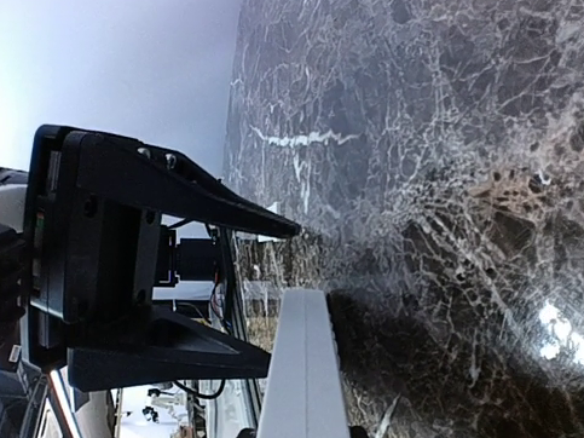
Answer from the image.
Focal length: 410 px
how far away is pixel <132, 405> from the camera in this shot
About 352.2cm from the camera.
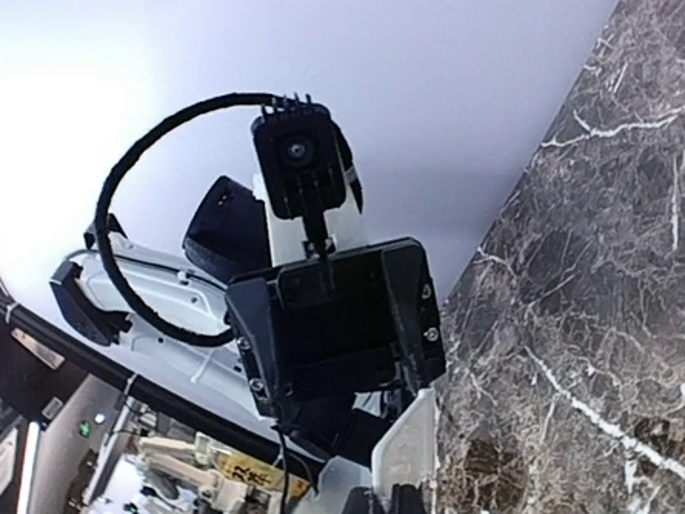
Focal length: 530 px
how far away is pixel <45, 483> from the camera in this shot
About 511.4cm from the camera.
